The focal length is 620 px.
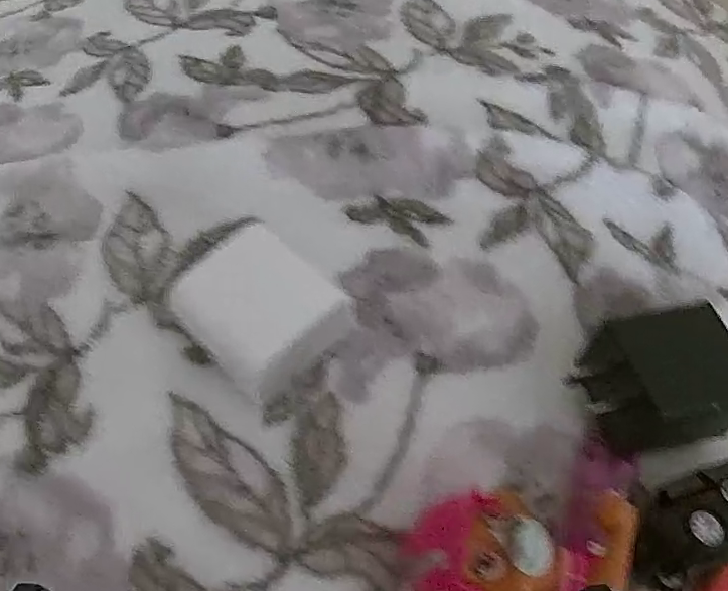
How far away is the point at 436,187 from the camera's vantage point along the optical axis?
0.233 meters

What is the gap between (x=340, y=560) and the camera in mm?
167

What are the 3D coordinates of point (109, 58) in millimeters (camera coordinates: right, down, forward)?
(-120, -122, 272)

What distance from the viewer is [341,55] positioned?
0.892ft

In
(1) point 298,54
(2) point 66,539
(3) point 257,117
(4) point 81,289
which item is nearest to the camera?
(2) point 66,539

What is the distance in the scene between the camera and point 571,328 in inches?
8.20

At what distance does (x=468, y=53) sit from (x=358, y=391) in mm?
176

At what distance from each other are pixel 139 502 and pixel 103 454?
20 millimetres

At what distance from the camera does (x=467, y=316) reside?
20.8 cm

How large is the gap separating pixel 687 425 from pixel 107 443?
0.179m

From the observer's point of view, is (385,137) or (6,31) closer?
(385,137)

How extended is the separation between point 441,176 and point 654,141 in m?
0.108

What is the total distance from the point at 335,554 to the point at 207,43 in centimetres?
23.5

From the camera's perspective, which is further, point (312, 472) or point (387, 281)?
point (387, 281)

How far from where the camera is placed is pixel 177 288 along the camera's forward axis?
18.3cm

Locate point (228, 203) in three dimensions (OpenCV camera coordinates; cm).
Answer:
(-4.9, -3.5, 22.4)

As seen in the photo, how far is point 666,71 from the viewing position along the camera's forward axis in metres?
0.286

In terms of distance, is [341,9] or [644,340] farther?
[341,9]

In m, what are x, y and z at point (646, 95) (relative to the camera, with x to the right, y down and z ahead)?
(0.137, -0.103, 0.270)

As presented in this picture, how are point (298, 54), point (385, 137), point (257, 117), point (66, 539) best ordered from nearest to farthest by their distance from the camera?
1. point (66, 539)
2. point (385, 137)
3. point (257, 117)
4. point (298, 54)

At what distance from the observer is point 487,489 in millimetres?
180

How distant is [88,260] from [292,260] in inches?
3.26

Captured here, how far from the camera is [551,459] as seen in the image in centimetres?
18.6
